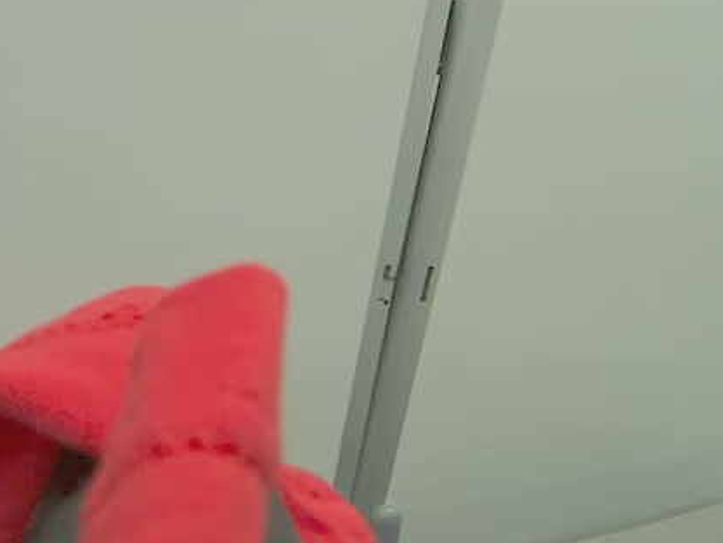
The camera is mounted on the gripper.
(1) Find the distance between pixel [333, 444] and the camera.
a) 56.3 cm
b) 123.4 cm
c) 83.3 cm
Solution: c
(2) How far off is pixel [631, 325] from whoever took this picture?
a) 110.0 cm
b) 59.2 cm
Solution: a
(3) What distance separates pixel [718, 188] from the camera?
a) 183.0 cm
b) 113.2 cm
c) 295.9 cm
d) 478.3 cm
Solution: b
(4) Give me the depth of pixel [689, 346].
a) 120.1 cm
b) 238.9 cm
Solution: a
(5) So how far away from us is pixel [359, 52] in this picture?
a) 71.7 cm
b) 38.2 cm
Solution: a
